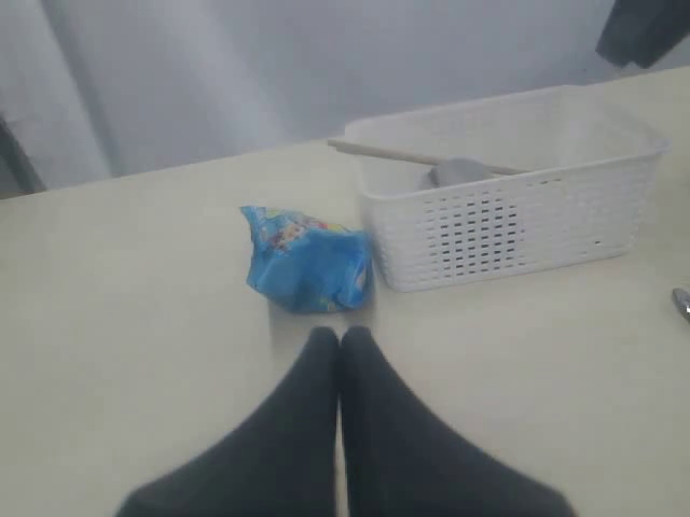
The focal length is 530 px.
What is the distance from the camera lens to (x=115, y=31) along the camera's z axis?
74.2cm

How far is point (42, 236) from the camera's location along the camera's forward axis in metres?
0.600

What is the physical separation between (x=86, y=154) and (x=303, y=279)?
0.656 meters

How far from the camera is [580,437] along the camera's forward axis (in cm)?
30.0

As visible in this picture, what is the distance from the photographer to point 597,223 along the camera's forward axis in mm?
395

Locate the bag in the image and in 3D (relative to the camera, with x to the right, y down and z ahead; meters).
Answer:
[309,261], at (-0.023, 0.019, 0.371)

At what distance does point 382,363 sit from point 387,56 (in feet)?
2.366

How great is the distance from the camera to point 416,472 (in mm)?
62

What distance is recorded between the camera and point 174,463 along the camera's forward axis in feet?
1.063

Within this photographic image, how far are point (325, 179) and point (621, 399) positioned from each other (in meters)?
0.393

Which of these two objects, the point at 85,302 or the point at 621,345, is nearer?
the point at 621,345

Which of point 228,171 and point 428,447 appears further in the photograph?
point 228,171

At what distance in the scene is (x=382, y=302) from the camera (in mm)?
421

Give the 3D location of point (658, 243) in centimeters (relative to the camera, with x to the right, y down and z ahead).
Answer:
(25.3, 0.7, 43.0)

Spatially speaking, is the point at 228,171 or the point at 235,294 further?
the point at 228,171

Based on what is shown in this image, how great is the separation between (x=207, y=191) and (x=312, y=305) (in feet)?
0.959

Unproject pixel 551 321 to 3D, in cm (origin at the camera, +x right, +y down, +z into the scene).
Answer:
(14.8, 6.2, 37.8)

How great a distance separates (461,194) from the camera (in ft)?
1.216

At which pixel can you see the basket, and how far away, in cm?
(518,221), 39.1 cm
